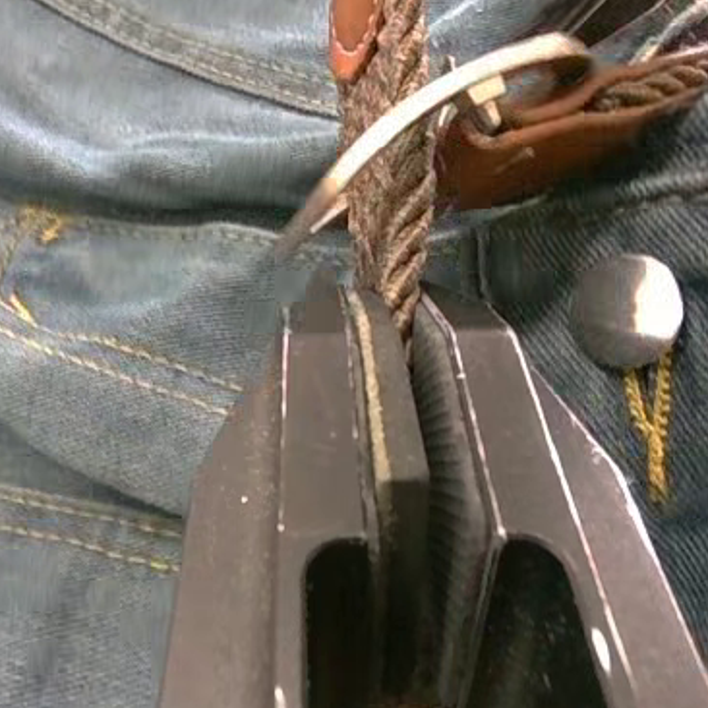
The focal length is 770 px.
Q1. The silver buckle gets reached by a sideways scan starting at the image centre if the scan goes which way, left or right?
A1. right

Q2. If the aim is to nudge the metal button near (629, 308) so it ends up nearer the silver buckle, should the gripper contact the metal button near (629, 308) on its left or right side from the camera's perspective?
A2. right

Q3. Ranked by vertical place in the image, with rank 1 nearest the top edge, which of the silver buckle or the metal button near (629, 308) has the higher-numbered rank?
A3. the metal button

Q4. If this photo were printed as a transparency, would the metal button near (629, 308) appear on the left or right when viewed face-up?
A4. right

